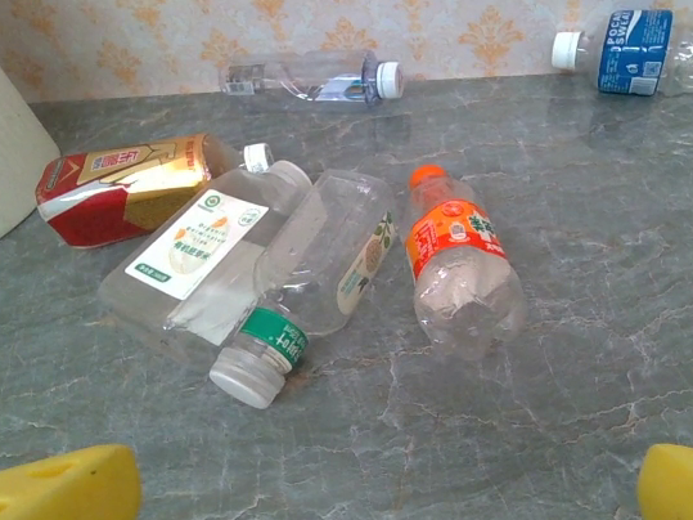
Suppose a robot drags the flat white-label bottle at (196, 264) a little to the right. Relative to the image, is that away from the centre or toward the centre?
toward the centre
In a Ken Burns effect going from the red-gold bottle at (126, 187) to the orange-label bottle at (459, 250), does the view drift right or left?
right
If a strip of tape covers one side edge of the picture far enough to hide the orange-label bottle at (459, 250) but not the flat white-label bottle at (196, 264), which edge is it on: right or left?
right
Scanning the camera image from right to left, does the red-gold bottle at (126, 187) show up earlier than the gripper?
no
